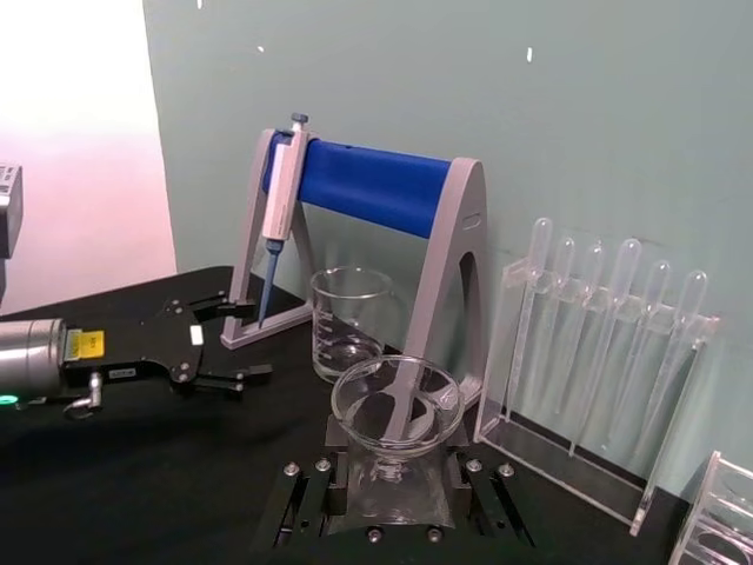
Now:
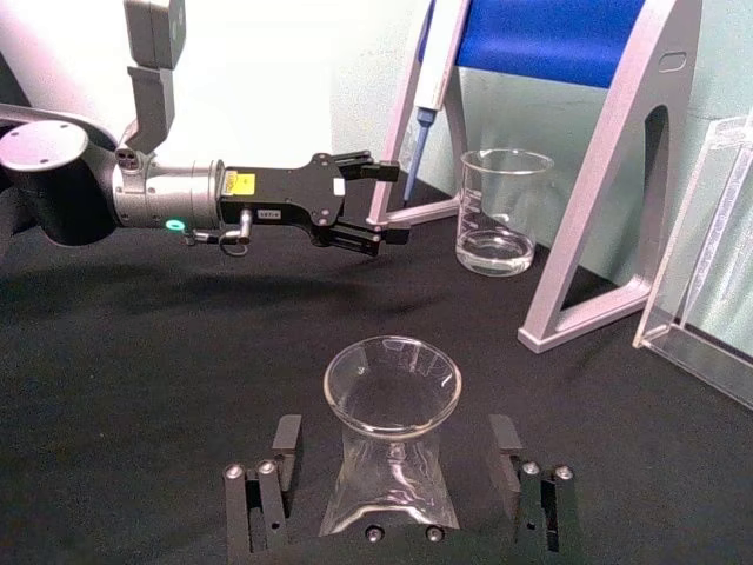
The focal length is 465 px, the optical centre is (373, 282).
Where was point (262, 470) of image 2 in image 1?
on the gripper
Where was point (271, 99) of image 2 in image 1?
[104, 203]
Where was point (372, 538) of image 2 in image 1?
on the gripper
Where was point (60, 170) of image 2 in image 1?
out of view
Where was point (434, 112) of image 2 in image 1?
[282, 242]
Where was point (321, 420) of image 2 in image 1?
out of view
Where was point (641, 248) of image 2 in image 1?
[470, 352]
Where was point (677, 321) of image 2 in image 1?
[503, 412]
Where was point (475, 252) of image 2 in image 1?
[331, 366]
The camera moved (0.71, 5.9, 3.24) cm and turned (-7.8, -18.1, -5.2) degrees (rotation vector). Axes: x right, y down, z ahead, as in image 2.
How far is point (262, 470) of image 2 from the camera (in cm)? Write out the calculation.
Same point in image 1: it moves with the camera, so can't triangulate
Depth by eye ~ 13.5 cm
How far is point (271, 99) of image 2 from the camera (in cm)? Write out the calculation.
Same point in image 1: (104, 203)
Lens distortion: small
Without the rotation = (104, 203) rotated by (7.8, 18.1, 5.2) degrees = (279, 133)
Shift in y = 133 - 99 = 34 px
Pixels from centre = 133 - 282 = -149 px
Depth = (focal length * move down - pixels from centre * move ahead) / shift = (465 * 5.9 - (-149) * 3.24) / 34 = (2743.5 - (-482.76)) / 34 = 3226.26 / 34 = 94.9 cm
